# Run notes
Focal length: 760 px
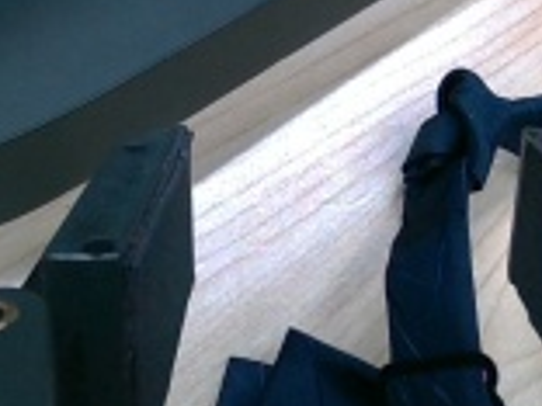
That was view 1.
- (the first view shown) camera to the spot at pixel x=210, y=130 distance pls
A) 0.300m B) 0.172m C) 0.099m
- B
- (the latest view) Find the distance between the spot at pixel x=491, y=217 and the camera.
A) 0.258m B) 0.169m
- B
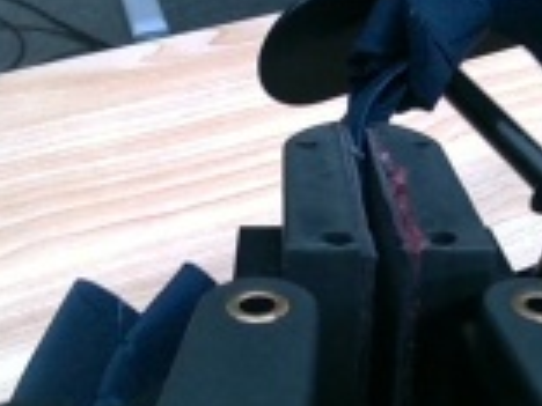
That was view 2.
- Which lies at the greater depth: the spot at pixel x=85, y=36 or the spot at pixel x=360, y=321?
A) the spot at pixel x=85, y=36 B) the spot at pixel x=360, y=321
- A
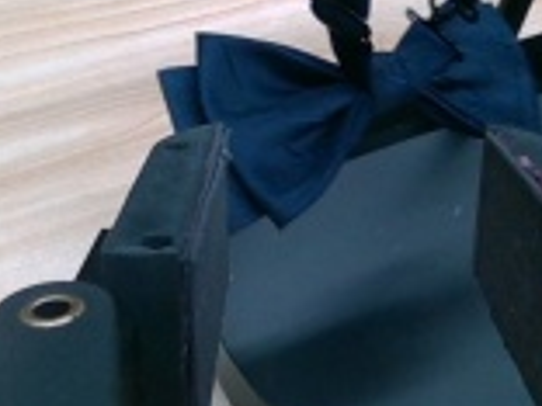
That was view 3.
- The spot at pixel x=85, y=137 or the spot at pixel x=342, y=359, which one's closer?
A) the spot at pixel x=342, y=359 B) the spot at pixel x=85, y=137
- A
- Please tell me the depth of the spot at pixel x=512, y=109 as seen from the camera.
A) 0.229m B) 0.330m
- A
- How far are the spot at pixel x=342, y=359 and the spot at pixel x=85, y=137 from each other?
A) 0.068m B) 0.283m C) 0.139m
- C
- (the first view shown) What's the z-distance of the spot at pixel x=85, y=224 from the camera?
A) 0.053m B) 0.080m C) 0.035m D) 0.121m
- B
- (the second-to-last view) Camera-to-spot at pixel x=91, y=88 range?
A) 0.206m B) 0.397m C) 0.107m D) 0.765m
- B
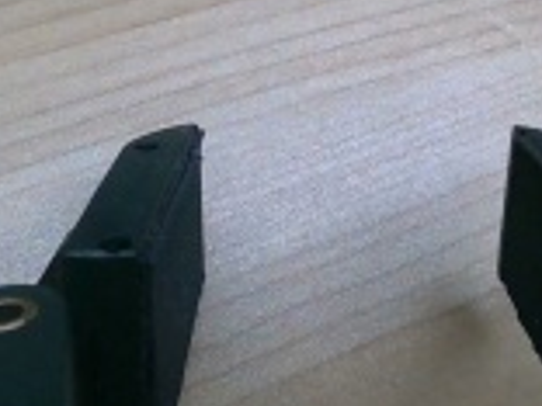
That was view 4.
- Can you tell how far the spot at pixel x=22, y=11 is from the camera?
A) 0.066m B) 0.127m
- B
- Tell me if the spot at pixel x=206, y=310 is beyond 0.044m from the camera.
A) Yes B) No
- A
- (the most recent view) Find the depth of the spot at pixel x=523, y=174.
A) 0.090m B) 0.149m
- A
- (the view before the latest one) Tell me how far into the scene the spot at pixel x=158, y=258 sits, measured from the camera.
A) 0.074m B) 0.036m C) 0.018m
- A
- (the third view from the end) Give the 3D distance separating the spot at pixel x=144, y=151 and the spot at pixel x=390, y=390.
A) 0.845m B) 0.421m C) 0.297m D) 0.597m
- C
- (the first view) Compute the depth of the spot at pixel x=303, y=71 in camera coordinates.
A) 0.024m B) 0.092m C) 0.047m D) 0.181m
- D
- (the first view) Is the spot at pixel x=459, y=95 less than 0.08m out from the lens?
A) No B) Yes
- A
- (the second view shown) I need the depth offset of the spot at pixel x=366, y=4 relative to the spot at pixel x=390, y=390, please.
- 0.020m
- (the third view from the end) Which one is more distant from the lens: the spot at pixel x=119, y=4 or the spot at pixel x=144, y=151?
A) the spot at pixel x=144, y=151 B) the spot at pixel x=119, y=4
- B
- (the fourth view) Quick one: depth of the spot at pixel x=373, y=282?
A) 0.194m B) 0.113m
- B
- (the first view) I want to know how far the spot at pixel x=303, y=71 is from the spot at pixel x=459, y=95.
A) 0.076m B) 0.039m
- B
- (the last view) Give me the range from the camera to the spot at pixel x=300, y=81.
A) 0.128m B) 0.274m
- A
